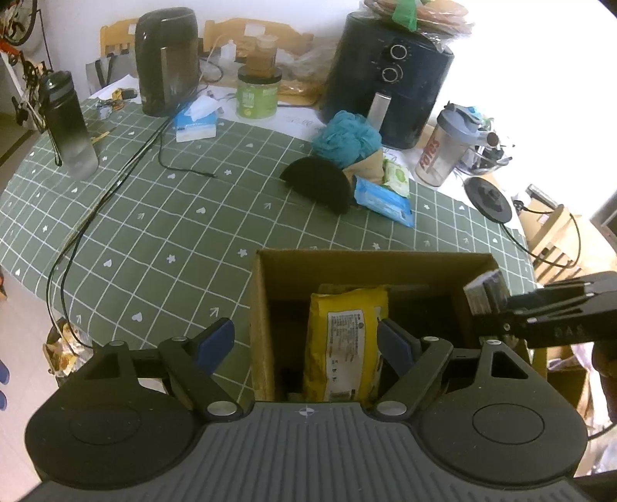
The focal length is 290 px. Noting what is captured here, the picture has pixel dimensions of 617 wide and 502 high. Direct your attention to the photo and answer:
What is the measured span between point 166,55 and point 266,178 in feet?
1.18

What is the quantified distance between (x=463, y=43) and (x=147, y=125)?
882mm

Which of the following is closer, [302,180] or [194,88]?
[302,180]

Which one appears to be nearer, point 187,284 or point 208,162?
point 187,284

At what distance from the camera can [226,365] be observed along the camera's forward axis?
12.40 inches

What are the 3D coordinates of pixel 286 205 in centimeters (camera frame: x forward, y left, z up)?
(46.0, 3.1, 8.2)

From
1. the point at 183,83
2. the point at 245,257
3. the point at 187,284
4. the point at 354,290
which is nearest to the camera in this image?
the point at 354,290

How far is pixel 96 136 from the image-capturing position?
19.06 inches

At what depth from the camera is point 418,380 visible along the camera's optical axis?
0.07 m

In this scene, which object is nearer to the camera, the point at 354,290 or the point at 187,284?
the point at 354,290

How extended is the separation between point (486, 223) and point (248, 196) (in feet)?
1.66

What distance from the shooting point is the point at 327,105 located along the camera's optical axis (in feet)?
1.89

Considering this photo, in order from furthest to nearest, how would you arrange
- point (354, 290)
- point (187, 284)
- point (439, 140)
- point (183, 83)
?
point (183, 83)
point (439, 140)
point (187, 284)
point (354, 290)

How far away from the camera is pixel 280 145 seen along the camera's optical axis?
1.784ft

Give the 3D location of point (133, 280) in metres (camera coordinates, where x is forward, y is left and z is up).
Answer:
(0.345, 0.238, -0.033)

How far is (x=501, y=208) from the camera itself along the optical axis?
57.0 cm

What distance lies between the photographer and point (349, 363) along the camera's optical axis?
0.24 metres

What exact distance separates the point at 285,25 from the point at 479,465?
1.02 metres

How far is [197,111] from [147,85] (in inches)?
5.63

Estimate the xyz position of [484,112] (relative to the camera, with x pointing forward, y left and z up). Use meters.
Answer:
(0.534, -0.434, 0.348)

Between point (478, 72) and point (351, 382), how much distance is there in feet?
2.98

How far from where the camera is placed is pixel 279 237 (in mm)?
425

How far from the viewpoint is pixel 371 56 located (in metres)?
0.44
